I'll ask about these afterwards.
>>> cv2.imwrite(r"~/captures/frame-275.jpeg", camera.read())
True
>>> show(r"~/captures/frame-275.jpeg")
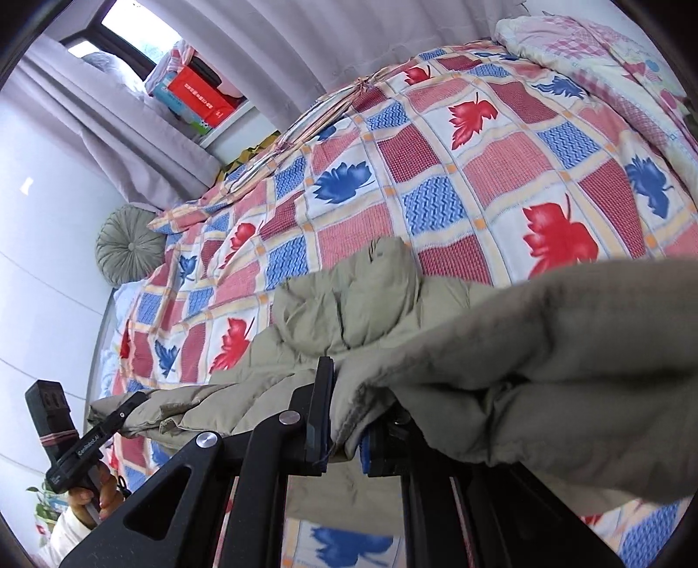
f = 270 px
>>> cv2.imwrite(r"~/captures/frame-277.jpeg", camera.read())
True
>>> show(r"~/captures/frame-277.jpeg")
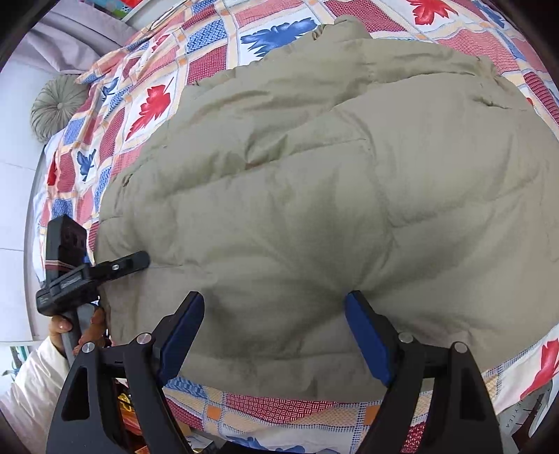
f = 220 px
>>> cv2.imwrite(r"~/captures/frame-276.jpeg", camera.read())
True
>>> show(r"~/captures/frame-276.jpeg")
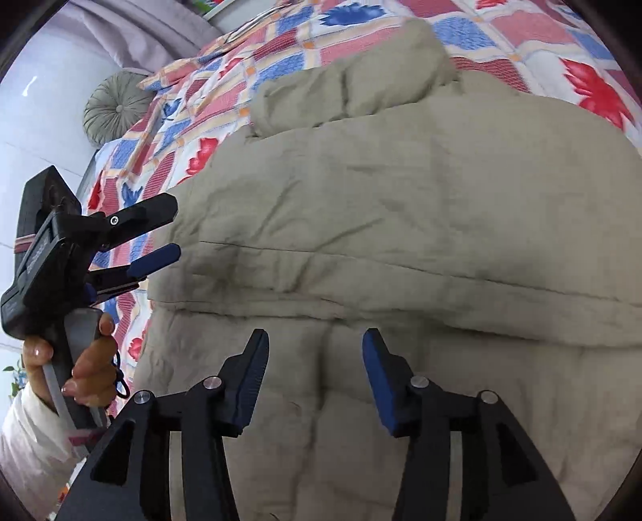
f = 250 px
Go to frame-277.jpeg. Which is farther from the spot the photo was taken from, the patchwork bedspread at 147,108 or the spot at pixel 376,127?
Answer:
The patchwork bedspread at 147,108
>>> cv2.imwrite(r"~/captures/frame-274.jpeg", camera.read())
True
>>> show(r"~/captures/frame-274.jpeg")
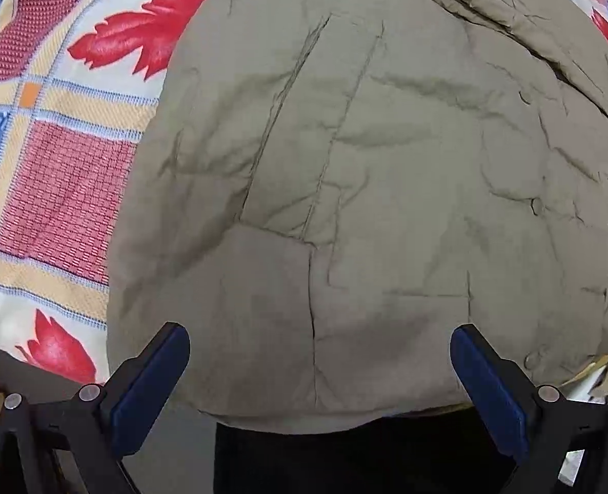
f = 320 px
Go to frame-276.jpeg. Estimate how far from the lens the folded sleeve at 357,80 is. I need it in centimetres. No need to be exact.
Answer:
About 17 cm
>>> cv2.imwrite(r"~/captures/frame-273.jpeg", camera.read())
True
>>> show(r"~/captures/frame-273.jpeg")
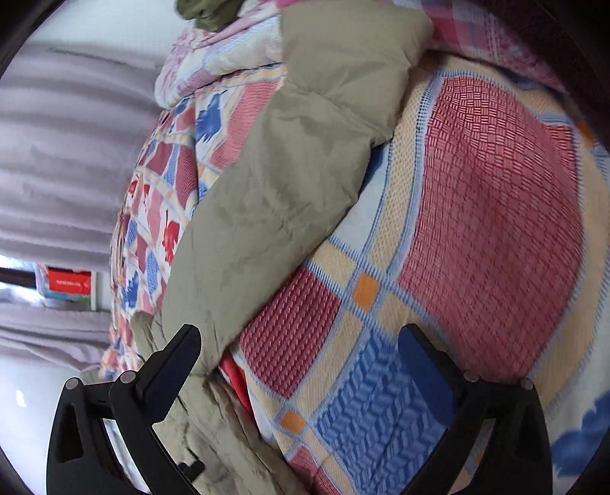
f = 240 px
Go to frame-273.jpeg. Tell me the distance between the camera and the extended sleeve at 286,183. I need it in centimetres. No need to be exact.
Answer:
About 17 cm
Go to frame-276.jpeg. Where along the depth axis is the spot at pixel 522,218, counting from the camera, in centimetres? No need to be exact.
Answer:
About 11 cm
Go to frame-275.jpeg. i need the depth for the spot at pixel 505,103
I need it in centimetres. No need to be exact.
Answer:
About 34 cm
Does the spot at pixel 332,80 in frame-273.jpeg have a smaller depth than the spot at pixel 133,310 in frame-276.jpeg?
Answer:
Yes
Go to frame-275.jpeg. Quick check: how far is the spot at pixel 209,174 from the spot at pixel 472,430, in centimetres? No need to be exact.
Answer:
About 128 cm
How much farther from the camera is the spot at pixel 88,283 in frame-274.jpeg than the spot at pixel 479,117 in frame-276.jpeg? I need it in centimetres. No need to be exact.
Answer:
4 cm
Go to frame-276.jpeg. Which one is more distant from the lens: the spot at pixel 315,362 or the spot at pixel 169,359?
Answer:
The spot at pixel 169,359
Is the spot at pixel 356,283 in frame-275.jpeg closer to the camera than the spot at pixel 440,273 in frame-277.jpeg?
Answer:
No
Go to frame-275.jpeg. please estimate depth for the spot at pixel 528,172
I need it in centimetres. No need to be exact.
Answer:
About 29 cm
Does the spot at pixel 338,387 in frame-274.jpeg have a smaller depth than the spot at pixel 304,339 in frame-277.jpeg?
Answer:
No
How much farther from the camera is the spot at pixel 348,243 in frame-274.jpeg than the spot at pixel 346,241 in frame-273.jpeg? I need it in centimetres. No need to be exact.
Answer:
3 cm
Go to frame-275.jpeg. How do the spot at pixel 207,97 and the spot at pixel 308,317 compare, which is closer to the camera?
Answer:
The spot at pixel 308,317
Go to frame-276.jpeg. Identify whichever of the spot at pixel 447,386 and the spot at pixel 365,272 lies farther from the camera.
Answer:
The spot at pixel 365,272
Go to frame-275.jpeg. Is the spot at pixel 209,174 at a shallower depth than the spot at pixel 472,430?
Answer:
No
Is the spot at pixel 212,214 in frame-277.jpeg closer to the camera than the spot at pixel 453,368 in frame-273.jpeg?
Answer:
No
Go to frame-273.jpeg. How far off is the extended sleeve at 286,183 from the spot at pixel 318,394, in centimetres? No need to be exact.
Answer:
About 16 cm
